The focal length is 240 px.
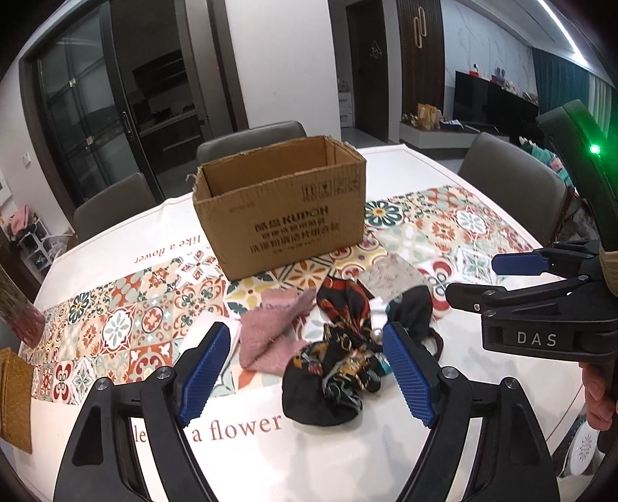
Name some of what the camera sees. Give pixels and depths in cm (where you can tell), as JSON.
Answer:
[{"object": "black patterned scarf", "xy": [340, 356], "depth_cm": 24.5}, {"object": "pink fuzzy cloth", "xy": [269, 329], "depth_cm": 26.1}, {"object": "mustard woven box", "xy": [15, 393]}]

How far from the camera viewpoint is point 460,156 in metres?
2.263

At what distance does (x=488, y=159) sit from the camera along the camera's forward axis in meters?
0.516

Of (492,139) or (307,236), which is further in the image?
(492,139)

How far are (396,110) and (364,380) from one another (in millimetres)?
2878

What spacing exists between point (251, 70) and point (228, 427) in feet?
4.967

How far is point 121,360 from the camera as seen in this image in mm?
276

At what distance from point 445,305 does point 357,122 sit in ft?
12.014

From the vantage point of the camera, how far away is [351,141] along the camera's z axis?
279.4 cm

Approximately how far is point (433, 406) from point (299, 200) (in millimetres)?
272

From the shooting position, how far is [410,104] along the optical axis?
6.624 feet

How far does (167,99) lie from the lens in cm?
242.6

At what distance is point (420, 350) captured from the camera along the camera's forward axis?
8.9cm

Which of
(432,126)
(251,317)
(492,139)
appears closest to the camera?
(251,317)

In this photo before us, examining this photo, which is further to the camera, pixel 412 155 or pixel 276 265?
pixel 412 155

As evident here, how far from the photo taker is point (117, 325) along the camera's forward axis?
323 millimetres

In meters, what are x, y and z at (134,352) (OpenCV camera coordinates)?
(-0.273, 0.143, 0.286)

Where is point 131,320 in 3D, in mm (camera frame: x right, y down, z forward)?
(-311, 103, 331)
